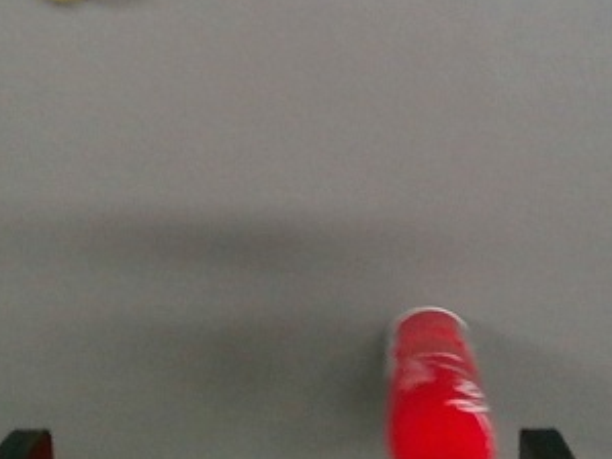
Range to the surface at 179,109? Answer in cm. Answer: 45.5cm
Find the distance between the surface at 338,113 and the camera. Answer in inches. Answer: 17.7in
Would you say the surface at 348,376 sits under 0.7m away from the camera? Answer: yes
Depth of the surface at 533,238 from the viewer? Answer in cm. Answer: 46.6cm
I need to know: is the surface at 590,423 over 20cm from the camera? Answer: yes
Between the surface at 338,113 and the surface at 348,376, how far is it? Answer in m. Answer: 0.166m
